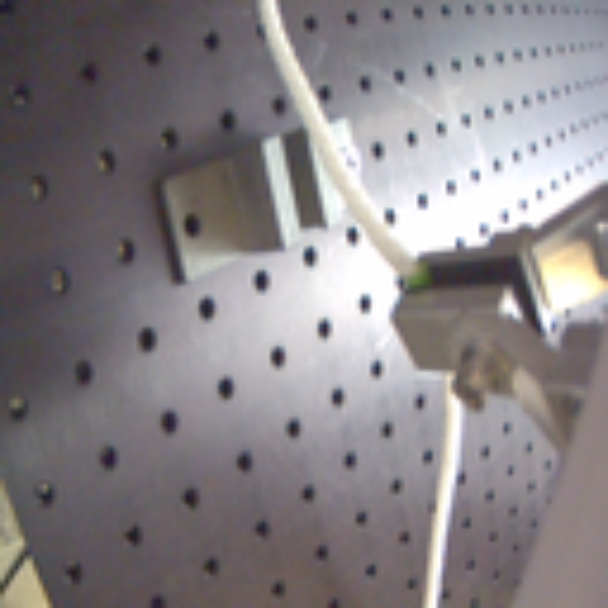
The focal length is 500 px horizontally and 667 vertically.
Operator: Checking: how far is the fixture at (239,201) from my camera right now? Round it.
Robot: Around 19 cm
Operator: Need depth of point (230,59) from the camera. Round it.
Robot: Around 19 cm
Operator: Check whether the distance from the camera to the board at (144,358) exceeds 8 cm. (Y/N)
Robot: Y
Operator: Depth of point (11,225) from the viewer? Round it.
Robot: Around 15 cm
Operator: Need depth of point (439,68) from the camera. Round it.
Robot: Around 26 cm
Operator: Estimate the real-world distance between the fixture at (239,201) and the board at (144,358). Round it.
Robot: Around 6 cm
